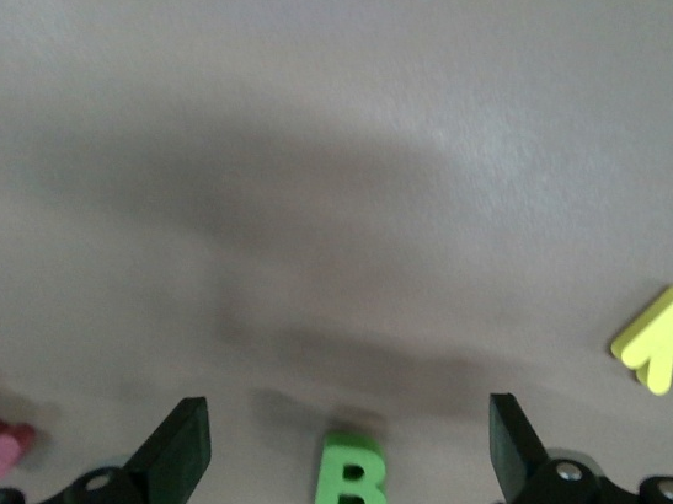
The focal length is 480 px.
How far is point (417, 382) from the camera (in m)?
0.166
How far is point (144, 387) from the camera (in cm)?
16.3
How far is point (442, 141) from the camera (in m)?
0.155
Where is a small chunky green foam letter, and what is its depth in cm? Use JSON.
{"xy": [350, 492], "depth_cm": 16.3}
